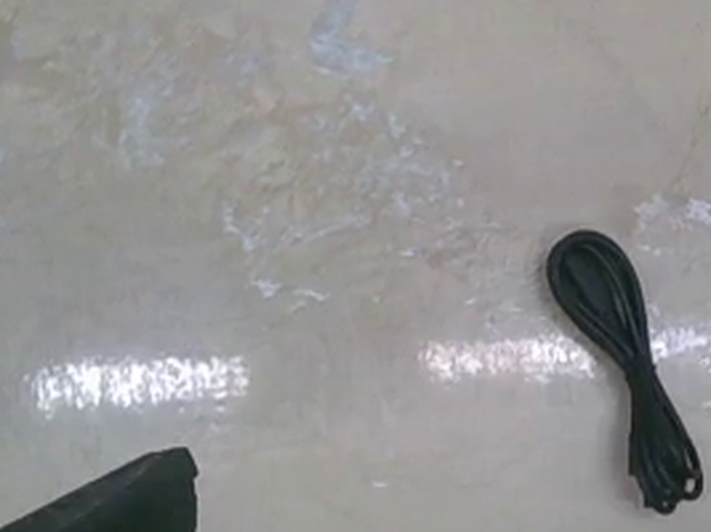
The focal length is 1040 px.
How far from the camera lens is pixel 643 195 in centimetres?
40.2

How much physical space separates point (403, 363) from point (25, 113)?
0.169m

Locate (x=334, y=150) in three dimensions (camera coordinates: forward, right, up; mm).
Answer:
(409, -7, 44)

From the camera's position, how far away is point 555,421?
1.269 ft

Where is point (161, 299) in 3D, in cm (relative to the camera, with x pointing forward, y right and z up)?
(40.1, -6.9, -1.3)

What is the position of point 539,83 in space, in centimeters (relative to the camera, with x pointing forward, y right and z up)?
(41.2, 7.4, 7.3)

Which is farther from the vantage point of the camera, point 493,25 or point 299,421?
point 493,25

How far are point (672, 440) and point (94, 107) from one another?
0.250 m

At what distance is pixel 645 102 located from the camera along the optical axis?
0.409 meters

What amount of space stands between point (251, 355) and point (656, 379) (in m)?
0.151

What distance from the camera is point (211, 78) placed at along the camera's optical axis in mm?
416

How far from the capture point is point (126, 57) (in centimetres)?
41.9

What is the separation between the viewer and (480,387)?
391 millimetres

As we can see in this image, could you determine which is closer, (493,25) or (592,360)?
(592,360)

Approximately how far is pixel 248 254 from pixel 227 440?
0.227 feet

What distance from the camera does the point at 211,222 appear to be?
0.406 meters

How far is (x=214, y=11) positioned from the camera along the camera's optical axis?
0.421m

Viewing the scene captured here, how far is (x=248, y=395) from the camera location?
0.394m

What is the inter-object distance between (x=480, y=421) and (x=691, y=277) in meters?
0.101

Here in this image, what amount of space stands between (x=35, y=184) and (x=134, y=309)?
0.195ft
